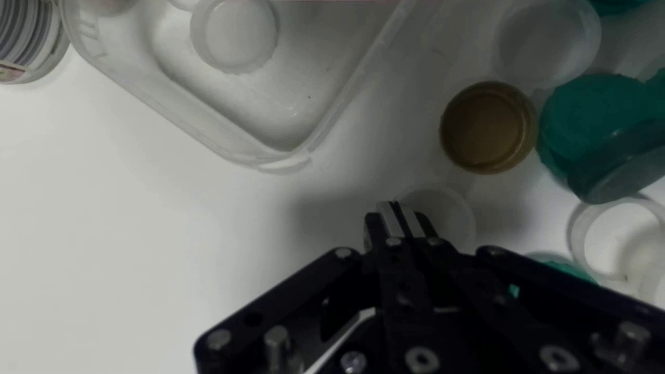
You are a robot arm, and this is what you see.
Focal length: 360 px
(1) Is the breadth of the brown cap at 488,127 smaller than 0.03 m?
Solution: no
(2) How far does the brown cap at 488,127 lie from the point of view of this shot? (in m) Leave out the unit.
Solution: 0.159
